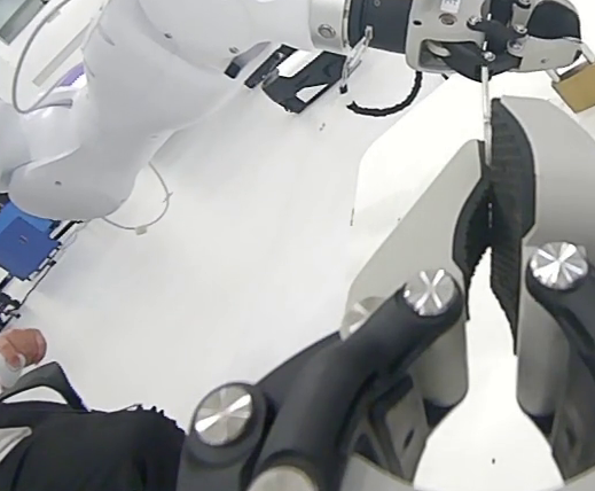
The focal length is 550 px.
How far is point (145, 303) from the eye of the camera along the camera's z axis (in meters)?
4.013

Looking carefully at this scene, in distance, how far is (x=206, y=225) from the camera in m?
4.156

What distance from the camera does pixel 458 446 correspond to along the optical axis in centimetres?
30.2

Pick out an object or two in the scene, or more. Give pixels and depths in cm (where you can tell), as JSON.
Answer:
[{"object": "padlock", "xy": [589, 80], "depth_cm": 35.2}, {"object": "key", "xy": [483, 98]}]

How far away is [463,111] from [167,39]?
31.4 centimetres

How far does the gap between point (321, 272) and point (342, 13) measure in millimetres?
2153

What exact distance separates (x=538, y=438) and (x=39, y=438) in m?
1.186

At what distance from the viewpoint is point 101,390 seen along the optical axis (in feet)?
11.758

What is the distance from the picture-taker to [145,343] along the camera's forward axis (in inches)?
139.33

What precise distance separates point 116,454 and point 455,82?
40.04 inches

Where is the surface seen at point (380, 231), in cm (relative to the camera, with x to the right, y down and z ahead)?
(8.2, -1.2, 54.3)

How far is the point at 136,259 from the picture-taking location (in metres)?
4.786

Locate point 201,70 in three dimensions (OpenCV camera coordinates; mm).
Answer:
(-68, -123, 404)

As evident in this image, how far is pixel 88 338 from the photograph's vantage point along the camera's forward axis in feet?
14.208

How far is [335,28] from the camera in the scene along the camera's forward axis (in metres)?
0.342
